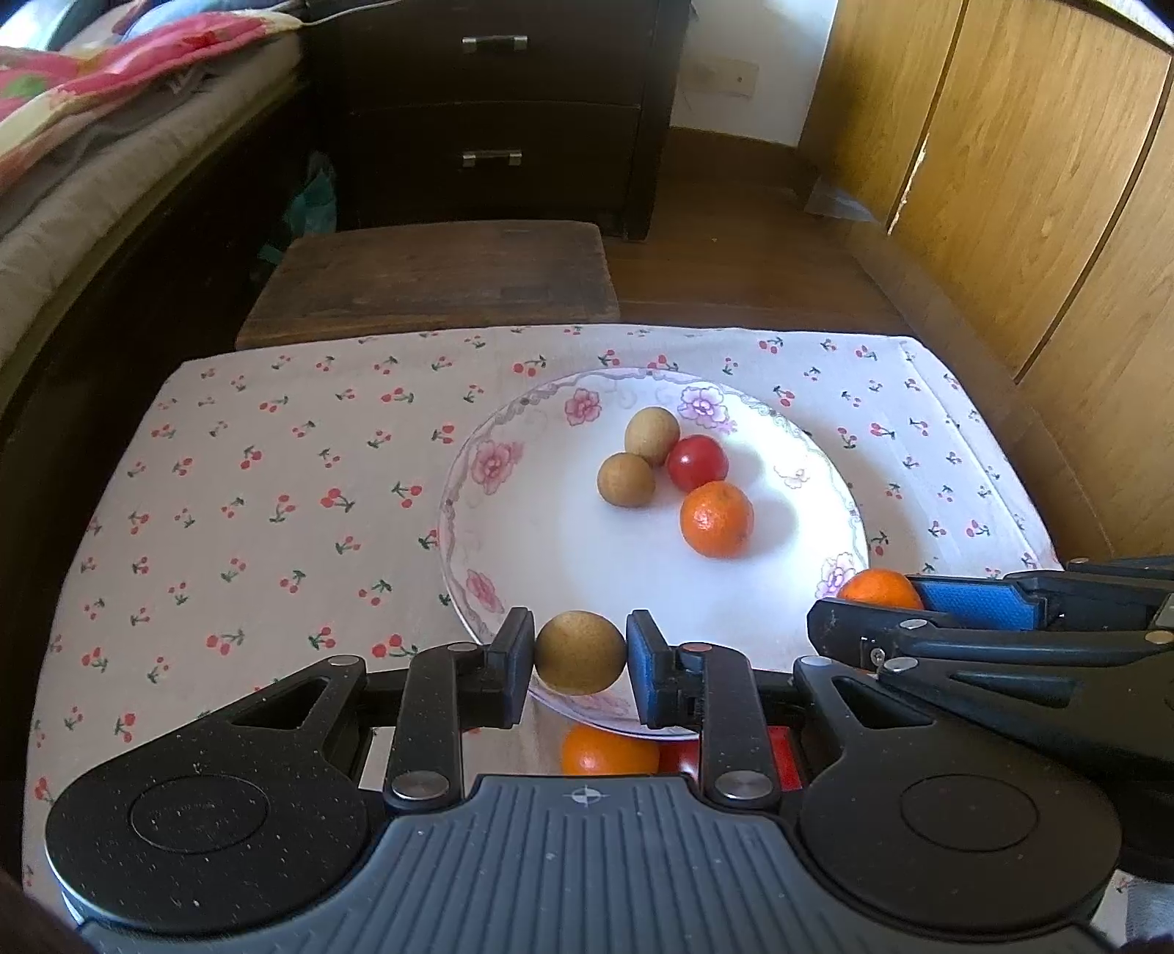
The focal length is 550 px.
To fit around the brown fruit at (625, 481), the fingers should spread 3 cm.
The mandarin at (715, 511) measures 3 cm across.
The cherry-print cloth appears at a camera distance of 24 cm.
